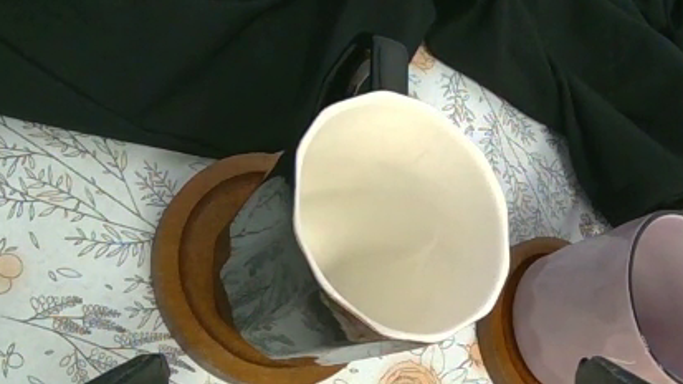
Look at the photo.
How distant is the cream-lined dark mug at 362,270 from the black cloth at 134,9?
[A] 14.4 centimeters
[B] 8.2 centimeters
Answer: A
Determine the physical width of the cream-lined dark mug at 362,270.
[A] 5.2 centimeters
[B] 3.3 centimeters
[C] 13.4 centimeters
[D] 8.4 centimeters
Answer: D
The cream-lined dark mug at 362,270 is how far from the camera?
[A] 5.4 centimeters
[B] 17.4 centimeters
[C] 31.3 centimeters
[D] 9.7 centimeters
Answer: C
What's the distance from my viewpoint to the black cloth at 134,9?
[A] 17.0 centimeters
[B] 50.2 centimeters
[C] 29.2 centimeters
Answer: C
